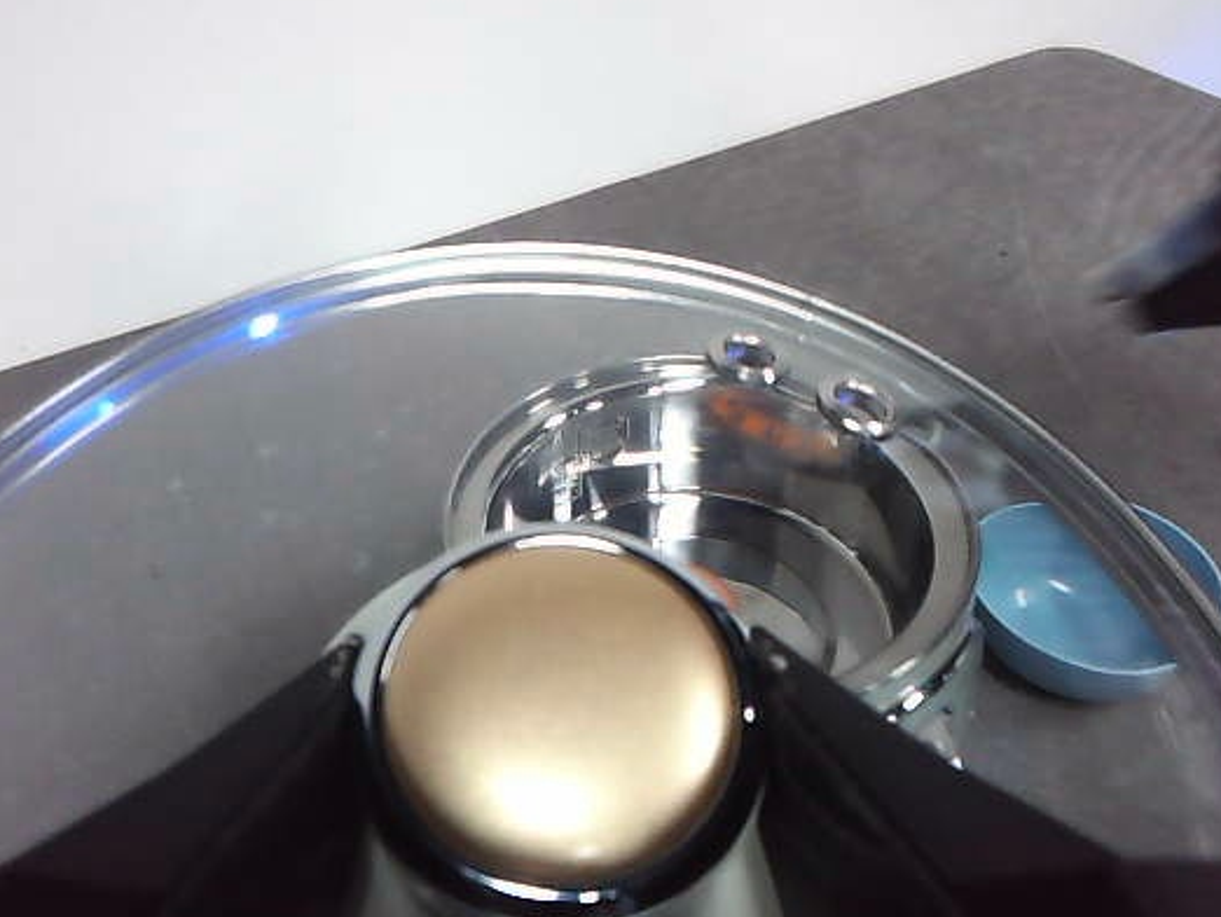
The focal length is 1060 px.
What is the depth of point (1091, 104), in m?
1.025
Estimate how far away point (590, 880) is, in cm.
9.4
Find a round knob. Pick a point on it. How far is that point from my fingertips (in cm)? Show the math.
Where the fingertips would meet: at (557, 665), depth ~ 13.3 cm
Round knob: at (557, 693), depth ~ 10.5 cm
Forward = object depth - fingertip depth = 10.5 - 13.3 = -2.8 cm
Right of the fingertips ~ 0.0 cm
Down from the fingertips ~ -0.3 cm
Straight-line distance = sqrt(forward**2 + right**2 + down**2) = sqrt((-2.8)**2 + 0.0**2 + (-0.3)**2) = 2.8 cm
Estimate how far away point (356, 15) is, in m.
0.799
